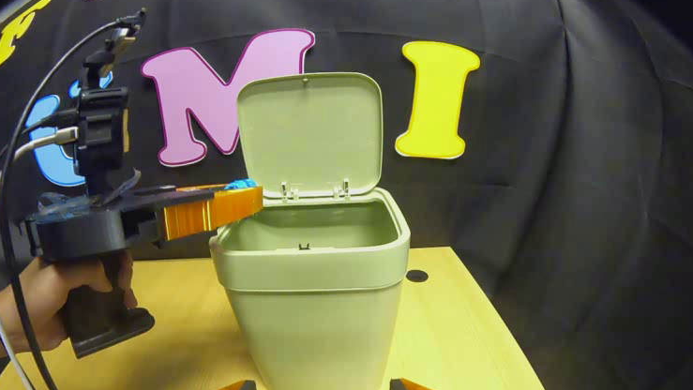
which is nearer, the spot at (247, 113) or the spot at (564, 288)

Between the spot at (247, 113) and the spot at (564, 288), the one more in the foreground is the spot at (247, 113).

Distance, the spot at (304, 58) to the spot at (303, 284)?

Between the spot at (304, 58) and the spot at (303, 284), the distance is 46.4 centimeters.

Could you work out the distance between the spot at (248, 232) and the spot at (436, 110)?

The spot at (248, 232) and the spot at (436, 110) are 43.9 centimeters apart.

